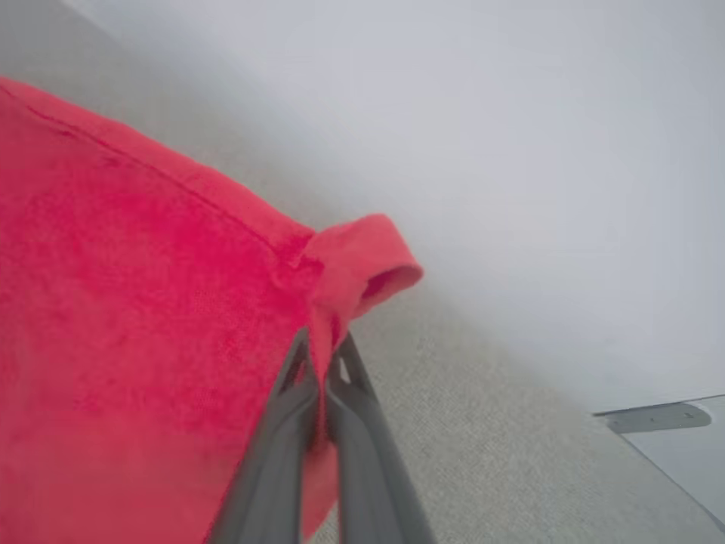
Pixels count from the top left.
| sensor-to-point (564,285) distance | 0.450 metres |
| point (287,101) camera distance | 0.456 metres |
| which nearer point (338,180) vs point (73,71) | point (73,71) |
